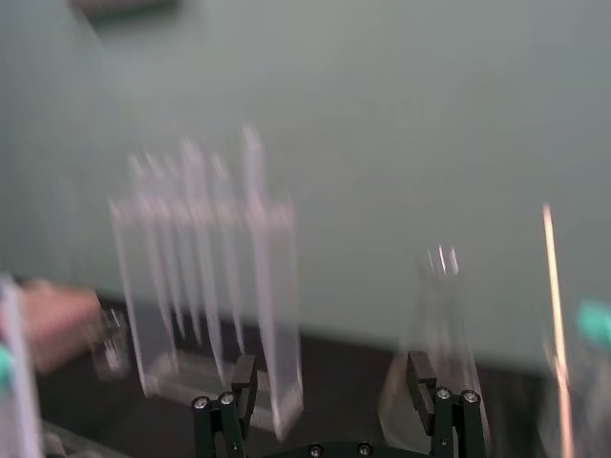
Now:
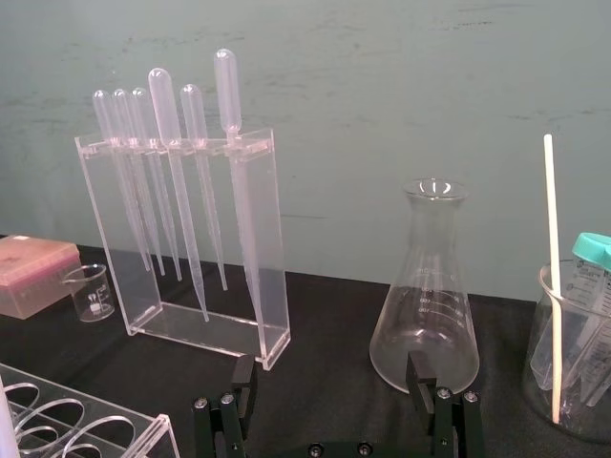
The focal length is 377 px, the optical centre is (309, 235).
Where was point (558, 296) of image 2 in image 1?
[563, 366]
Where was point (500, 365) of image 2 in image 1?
[510, 432]
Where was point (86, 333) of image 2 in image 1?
[101, 384]
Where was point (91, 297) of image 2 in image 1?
[107, 345]
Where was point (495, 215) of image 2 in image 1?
[503, 272]
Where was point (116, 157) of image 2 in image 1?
[146, 219]
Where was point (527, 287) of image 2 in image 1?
[538, 345]
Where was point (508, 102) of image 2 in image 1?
[511, 166]
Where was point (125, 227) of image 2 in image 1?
[148, 282]
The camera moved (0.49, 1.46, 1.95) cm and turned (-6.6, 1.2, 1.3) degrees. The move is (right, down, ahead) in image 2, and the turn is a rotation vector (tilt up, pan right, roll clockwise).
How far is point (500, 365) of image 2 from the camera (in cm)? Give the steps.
Match in image 1: (510, 432)
Lens distortion: small
Corrected for the turn = (510, 432) rotated by (6.6, -1.2, -1.3) degrees = (494, 374)
Parallax in y = 374 - 365 = 9 px, too small to triangulate
Depth ≈ 29.7 cm
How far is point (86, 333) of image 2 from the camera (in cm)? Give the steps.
Match in image 1: (101, 384)
Lens distortion: small
Corrected for the turn = (101, 384) rotated by (6.6, -1.2, -1.3) degrees = (102, 342)
Parallax in x = 102 - 86 = 16 px
Pixels from centre = 102 - 309 = -207 px
Depth = (focal length · move right - pixels from centre · move ahead) / parallax = (377 · 0.49 - (-207) · 1.95) / 16 = (184.73 - (-403.65)) / 16 = 588.38 / 16 = 36.8 cm
